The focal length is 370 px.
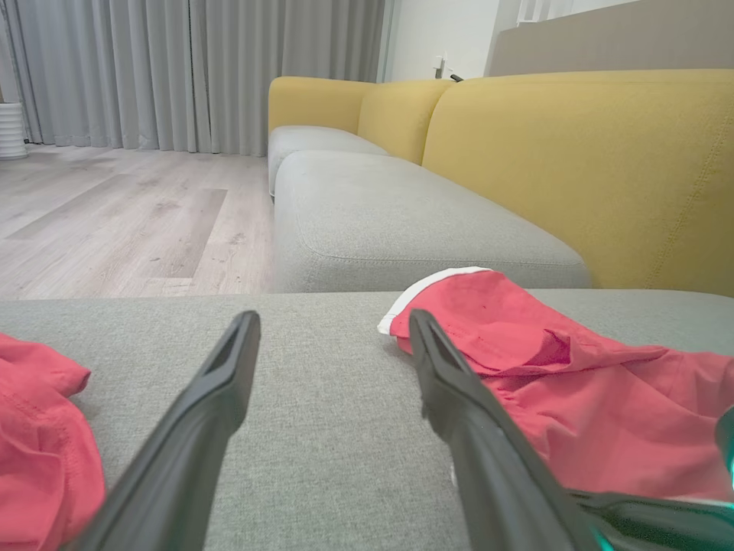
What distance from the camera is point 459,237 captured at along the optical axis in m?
0.682

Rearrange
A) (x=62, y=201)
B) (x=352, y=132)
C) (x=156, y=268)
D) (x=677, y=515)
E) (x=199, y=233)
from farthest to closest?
(x=352, y=132)
(x=62, y=201)
(x=199, y=233)
(x=156, y=268)
(x=677, y=515)

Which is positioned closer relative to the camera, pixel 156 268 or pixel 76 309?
pixel 76 309

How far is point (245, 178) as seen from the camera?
2481 millimetres

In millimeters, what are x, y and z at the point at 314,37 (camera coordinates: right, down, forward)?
(-440, -1998, 3166)

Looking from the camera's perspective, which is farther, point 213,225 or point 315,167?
point 213,225

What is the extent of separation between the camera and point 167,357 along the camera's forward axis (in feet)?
0.827

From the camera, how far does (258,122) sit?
331.3cm

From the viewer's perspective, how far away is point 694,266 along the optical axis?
0.671 metres

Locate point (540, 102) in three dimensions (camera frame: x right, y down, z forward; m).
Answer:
(0.426, -0.424, 0.968)

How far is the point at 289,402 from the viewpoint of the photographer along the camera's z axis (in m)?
0.227

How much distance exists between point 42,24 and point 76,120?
2.316ft

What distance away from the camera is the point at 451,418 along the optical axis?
0.077m

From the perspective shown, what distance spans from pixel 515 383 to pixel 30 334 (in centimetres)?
35.7

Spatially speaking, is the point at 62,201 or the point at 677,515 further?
the point at 62,201

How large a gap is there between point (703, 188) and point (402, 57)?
257.3 centimetres

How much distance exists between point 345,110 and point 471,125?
63.43 inches

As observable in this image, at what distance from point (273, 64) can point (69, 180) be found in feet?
6.369

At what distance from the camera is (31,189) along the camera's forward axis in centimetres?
176.4

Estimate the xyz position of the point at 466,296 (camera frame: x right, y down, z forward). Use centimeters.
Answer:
(8.1, 1.8, 31.5)

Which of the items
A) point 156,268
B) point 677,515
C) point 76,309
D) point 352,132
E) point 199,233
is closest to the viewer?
point 677,515

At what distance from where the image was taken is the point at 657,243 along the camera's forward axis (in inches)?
26.62

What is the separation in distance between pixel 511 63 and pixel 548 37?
0.723ft
